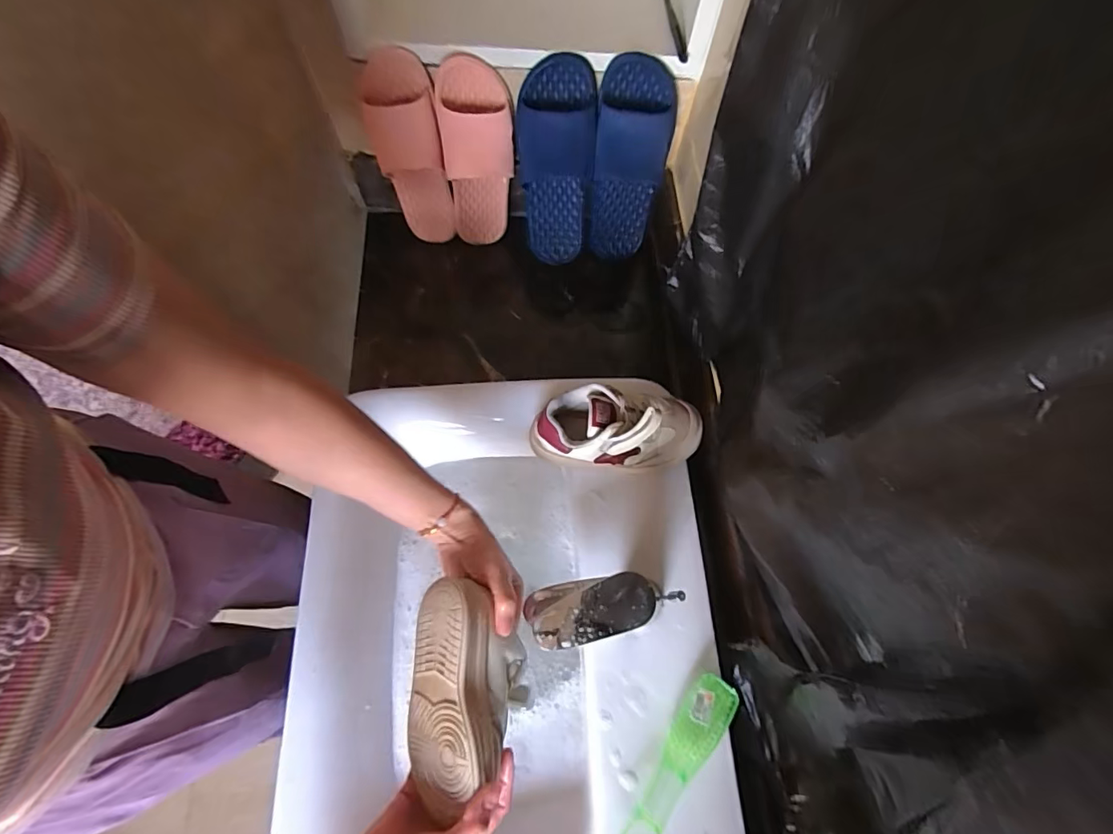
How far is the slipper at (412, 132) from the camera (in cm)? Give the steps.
Edge pixels: (387, 45), (422, 240)
Physical size across the line of sight ≈ 28.9 cm
Size in pixels = √((422 - 387)² + (240 - 45)²) = 198 px
Focal length ≈ 500 px
Depth = focal length × physical size / size in pixels = 500 × 28.9 / 198 = 73.0 cm
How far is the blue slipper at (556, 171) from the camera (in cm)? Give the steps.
Edge pixels: (556, 52), (555, 264)
Physical size across the line of sight ≈ 31.1 cm
Size in pixels = √((556 - 555)² + (264 - 52)²) = 212 px
Depth = focal length × physical size / size in pixels = 500 × 31.1 / 212 = 73.3 cm
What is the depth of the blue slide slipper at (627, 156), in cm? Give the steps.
Edge pixels: (642, 52), (623, 259)
Physical size across the line of sight ≈ 31.1 cm
Size in pixels = √((642 - 623)² + (259 - 52)²) = 208 px
Depth = focal length × physical size / size in pixels = 500 × 31.1 / 208 = 74.8 cm
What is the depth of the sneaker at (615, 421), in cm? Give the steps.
Edge pixels: (534, 417), (702, 435)
Physical size across the line of sight ≈ 18.9 cm
Size in pixels = √((702 - 534)² + (435 - 417)²) = 169 px
Depth = focal length × physical size / size in pixels = 500 × 18.9 / 169 = 55.9 cm
